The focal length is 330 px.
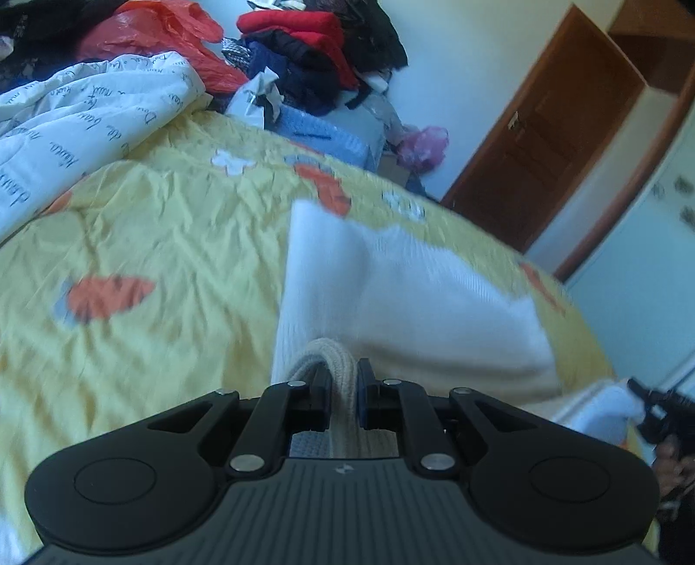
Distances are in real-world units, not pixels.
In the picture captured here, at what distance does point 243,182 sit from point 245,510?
1.314ft

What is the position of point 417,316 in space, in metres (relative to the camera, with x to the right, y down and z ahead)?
(0.081, 0.027, 0.351)

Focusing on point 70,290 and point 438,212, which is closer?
point 70,290

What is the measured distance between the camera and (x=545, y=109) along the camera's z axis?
5.657 feet

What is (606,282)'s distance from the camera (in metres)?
1.113

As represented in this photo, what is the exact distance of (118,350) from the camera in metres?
0.187

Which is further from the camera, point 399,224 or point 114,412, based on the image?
point 399,224

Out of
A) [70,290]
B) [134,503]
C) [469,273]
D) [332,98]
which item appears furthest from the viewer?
[332,98]

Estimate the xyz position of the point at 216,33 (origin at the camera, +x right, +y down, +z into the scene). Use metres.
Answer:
(-0.291, -0.594, 0.528)

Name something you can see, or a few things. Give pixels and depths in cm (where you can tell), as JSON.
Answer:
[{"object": "brown door", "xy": [547, 117], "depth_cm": 176.1}, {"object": "white knit sweater", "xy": [404, 287], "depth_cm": 38.3}, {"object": "yellow bedspread", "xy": [152, 244], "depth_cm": 26.6}, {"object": "white printed duvet", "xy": [74, 131]}]

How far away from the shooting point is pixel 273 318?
0.277 m

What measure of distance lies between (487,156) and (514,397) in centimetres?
218.5

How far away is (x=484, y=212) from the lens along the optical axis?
2.323 meters

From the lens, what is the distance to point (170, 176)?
30.3cm

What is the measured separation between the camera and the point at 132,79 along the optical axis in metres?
0.322

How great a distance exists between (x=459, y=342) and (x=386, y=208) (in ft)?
0.964

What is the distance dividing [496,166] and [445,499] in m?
2.501

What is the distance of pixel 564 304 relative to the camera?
28.17 inches
